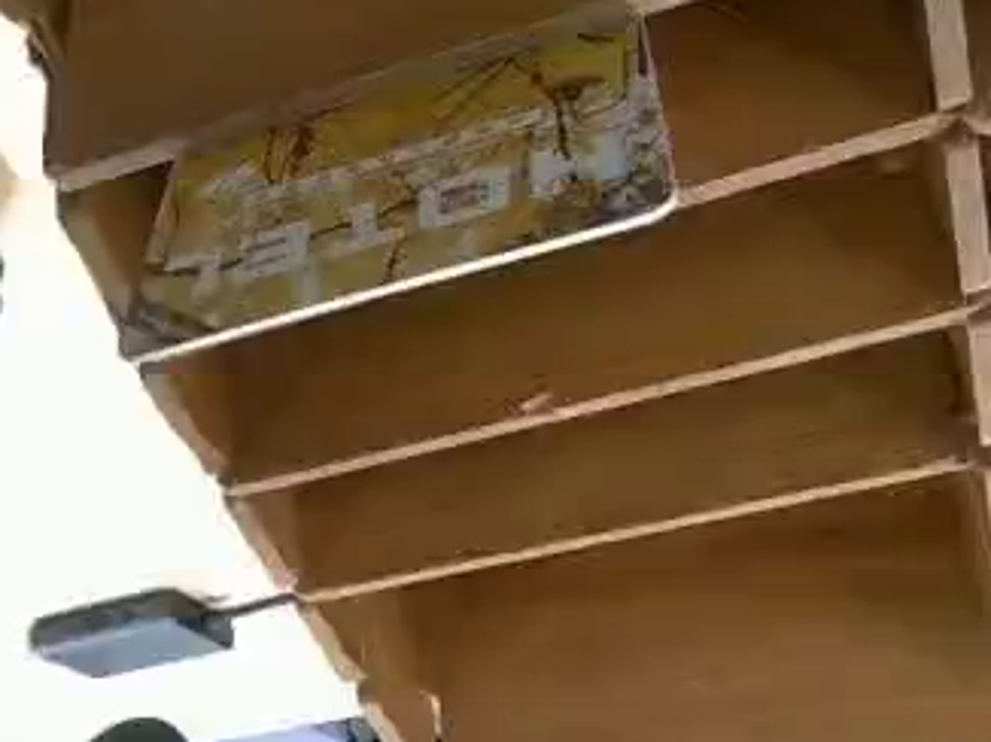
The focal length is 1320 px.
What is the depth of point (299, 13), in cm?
15.0
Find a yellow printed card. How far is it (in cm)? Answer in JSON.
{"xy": [402, 183], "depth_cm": 12.9}
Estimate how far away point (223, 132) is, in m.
0.149
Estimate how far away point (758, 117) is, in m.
0.151
